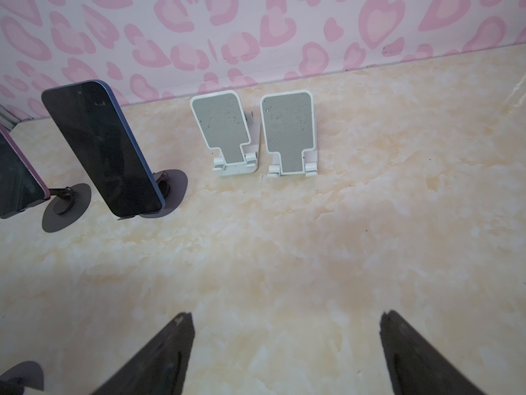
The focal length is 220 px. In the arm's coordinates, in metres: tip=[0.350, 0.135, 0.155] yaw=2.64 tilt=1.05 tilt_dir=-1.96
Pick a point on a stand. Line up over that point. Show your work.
Stand: pixel (68, 206)
Where the gripper would land: (312, 339)
Offset right in the picture ≈ -0.379 m
Offset up in the picture ≈ 0.180 m
Picture right, in the arm's axes = (cos(yaw), sin(yaw)) = (cos(2.64), sin(2.64)) = (-0.877, 0.481)
Picture up, in the arm's axes = (-sin(yaw), cos(yaw)) = (-0.481, -0.877)
Move = offset right × picture right + offset up × picture up = -0.379 × (-0.877, 0.481) + 0.180 × (-0.481, -0.877) = (0.246, -0.340) m
New position = tip + move = (0.350, 0.135) + (0.246, -0.340) = (0.596, -0.205) m
Length of the move = √(0.246² + (-0.340)²) = 0.420 m
Lined up to begin with (within 0.02 m)? 0.420 ≥ 0.02, so no
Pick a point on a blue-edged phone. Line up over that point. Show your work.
Blue-edged phone: pixel (83, 109)
Where the gripper would land: (312, 339)
Offset right in the picture ≈ -0.208 m
Offset up in the picture ≈ 0.190 m
Picture right, in the arm's axes = (cos(yaw), sin(yaw)) = (cos(2.64), sin(2.64)) = (-0.877, 0.481)
Picture up, in the arm's axes = (-sin(yaw), cos(yaw)) = (-0.481, -0.877)
Move = offset right × picture right + offset up × picture up = -0.208 × (-0.877, 0.481) + 0.190 × (-0.481, -0.877) = (0.091, -0.267) m
New position = tip + move = (0.350, 0.135) + (0.091, -0.267) = (0.441, -0.132) m
Length of the move = √(0.091² + (-0.267)²) = 0.282 m
Lined up to begin with (within 0.02 m)? 0.282 ≥ 0.02, so no
